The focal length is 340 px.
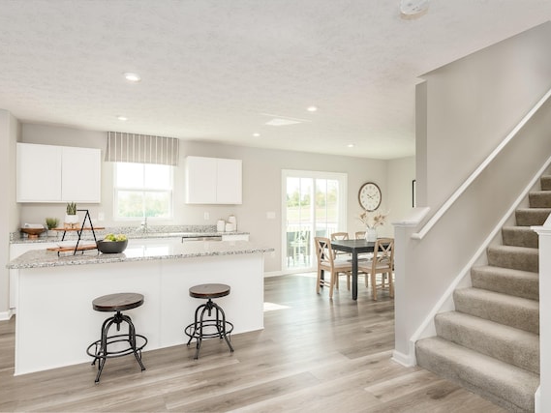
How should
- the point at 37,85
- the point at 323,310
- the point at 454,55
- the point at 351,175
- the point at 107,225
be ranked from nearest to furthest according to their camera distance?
the point at 454,55, the point at 37,85, the point at 323,310, the point at 107,225, the point at 351,175

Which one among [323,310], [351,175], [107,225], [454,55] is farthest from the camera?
[351,175]

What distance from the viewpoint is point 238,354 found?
10.2ft

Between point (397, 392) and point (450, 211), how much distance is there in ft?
5.25

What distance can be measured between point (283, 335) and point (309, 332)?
0.95 feet

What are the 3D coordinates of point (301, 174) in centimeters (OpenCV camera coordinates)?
(53, -65, 702)

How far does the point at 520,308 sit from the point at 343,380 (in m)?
1.45

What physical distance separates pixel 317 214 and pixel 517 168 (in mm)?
4079

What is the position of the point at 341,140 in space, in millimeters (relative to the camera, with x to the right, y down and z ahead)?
(1128, -1127, 5881)

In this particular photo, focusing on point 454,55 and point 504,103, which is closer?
point 454,55

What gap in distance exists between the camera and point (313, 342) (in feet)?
11.0

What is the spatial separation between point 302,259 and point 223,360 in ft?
14.1

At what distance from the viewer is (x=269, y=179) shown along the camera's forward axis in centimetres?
669

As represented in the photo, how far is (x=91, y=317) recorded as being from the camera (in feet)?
9.86

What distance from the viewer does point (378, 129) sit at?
16.6 ft

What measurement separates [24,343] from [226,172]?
378 centimetres

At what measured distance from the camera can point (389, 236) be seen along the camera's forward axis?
7.92m

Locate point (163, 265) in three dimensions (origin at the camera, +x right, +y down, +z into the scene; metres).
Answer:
(-1.07, 0.56, 3.31)

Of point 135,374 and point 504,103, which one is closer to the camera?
point 135,374

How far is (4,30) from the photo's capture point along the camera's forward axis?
2.29 m

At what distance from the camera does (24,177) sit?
4572 mm

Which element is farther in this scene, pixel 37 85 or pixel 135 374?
pixel 37 85

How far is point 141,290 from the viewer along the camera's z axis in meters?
3.22
